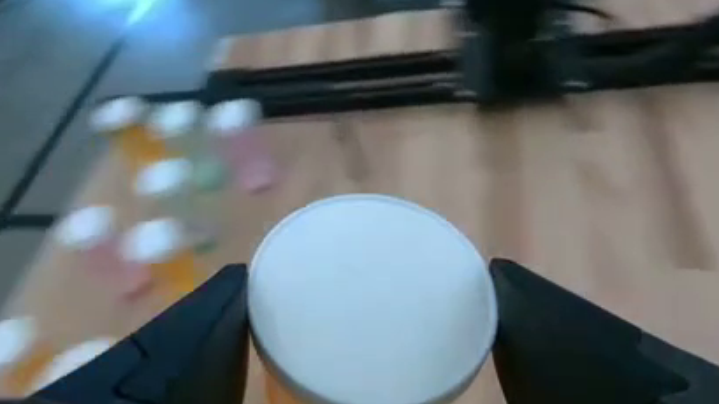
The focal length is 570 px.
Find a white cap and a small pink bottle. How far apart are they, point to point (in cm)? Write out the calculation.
White cap: at (370, 283), depth ≈ 10.0 cm
Small pink bottle: at (238, 115), depth ≈ 35.1 cm
Difference in the image plane ≈ 8.4 cm
Depth difference = 35.1 - 10.0 = 25.1 cm
Straight-line distance = √(difference in the image plane² + depth difference²) = √(8.4² + 25.1²) = 26.5 cm
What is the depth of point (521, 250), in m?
0.472
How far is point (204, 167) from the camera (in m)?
0.409
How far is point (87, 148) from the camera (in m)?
2.213
